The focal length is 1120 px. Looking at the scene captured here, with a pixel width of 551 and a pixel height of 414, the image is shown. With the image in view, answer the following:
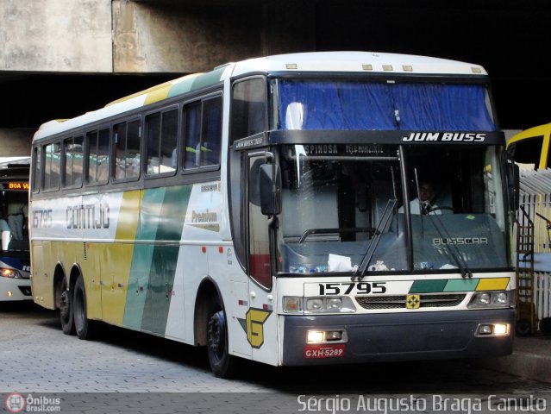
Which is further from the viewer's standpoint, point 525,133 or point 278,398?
point 525,133

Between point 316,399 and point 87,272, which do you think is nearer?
point 316,399

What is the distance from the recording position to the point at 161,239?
44.6ft

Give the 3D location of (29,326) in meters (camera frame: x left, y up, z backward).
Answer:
(4.40, -2.14, -19.98)

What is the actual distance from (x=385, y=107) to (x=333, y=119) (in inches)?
22.8

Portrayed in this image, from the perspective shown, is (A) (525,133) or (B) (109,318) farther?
(A) (525,133)

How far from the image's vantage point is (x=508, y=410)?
9.48m

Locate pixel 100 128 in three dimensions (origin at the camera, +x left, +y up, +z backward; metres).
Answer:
(2.55, 1.14, -16.23)

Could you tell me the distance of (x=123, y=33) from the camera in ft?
68.4

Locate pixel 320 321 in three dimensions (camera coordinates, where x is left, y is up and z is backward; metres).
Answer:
(-0.40, -1.02, -9.98)

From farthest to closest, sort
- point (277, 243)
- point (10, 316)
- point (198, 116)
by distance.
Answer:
point (10, 316) > point (198, 116) > point (277, 243)

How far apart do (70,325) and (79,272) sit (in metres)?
1.06

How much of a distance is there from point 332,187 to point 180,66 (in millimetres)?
11389

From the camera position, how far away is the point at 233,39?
69.3ft

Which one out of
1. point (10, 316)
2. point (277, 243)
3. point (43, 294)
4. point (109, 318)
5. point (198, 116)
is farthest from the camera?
point (10, 316)

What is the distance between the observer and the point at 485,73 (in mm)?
11079

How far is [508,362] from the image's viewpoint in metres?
12.2

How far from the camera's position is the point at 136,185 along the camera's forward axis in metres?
14.4

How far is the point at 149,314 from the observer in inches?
552

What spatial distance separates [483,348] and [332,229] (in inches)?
71.8

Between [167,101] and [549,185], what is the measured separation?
5.44 m

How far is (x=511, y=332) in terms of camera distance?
1059 cm

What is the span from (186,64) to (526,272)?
8796 millimetres
